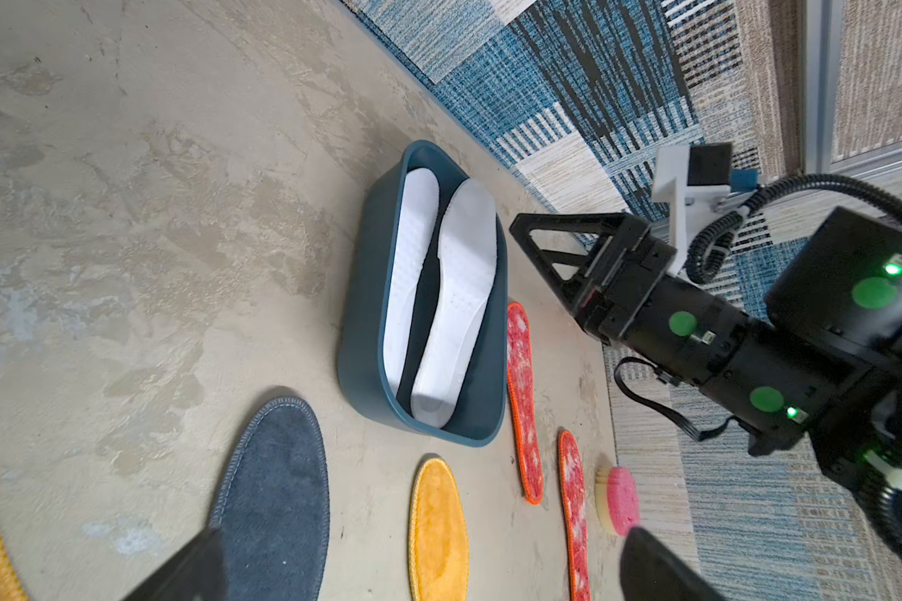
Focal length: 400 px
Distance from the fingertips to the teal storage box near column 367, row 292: 0.230m.
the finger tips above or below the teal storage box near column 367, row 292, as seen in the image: Below.
